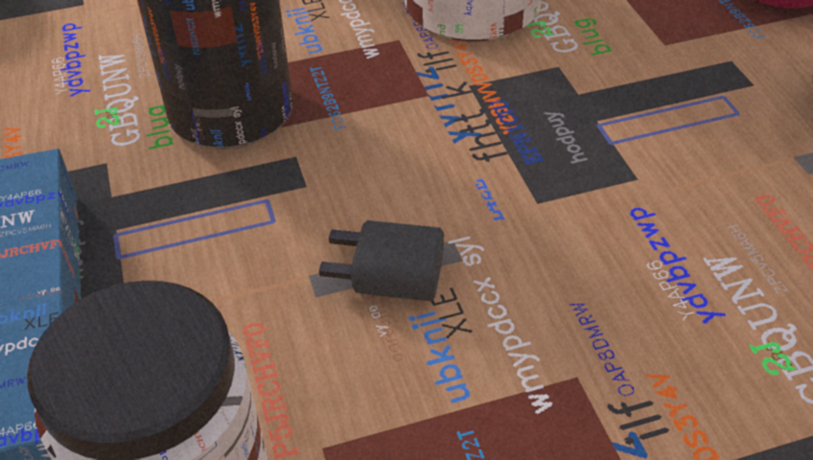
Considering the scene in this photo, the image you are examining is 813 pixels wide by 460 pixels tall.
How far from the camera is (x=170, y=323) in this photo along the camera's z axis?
32.9 centimetres

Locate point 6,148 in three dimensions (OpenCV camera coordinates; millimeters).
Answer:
(-231, -47, 560)

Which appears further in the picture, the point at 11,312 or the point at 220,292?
the point at 220,292

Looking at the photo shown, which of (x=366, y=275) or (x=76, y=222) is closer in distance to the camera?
(x=366, y=275)

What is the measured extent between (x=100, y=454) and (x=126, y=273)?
7.75 inches

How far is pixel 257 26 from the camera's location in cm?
50.6

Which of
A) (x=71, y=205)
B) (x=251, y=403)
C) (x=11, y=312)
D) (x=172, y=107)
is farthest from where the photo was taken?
(x=172, y=107)

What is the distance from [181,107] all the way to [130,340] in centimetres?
23.7

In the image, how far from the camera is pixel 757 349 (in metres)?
0.449

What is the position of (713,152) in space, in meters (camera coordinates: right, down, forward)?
(0.172, -0.043, 0.543)

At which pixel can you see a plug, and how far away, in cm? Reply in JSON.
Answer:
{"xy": [390, 260], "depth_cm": 46.3}

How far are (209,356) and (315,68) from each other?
32.0 centimetres

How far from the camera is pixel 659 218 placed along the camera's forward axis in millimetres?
509

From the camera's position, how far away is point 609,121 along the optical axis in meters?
0.564

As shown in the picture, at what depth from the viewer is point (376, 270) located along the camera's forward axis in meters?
0.461

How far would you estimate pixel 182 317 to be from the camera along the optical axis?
33.1cm

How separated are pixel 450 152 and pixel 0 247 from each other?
0.240 metres

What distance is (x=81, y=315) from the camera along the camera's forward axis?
33.2cm
